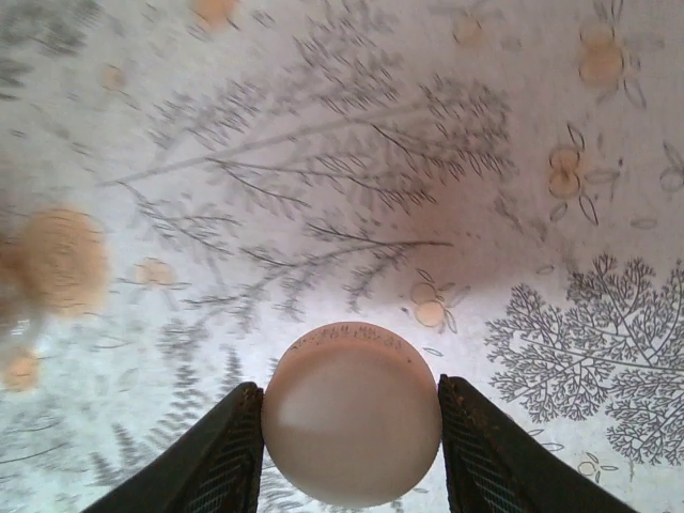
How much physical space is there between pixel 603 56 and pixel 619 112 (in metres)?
0.018

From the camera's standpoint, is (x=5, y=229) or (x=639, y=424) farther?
(x=5, y=229)

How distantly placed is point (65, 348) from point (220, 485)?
0.149m

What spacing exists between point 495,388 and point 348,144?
0.328ft

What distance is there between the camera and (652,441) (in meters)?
0.139

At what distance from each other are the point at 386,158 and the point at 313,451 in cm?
9.6

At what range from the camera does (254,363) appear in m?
0.162

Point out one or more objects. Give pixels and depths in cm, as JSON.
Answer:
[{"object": "white cap", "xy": [351, 412], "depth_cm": 8.8}]

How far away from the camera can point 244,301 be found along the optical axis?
0.523 feet

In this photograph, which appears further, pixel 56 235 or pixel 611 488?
pixel 56 235

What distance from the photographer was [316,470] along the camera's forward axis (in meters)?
0.089

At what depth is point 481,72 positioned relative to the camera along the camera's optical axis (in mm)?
134

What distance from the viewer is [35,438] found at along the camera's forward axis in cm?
18.6

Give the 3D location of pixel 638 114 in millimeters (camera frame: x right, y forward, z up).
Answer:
(92, 128, 45)

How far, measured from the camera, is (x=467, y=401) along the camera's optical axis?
0.078 metres

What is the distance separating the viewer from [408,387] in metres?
0.090

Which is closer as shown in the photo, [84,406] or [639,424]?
[639,424]

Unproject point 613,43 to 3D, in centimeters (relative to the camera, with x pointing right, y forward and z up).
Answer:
(8.3, 12.7, 6.7)
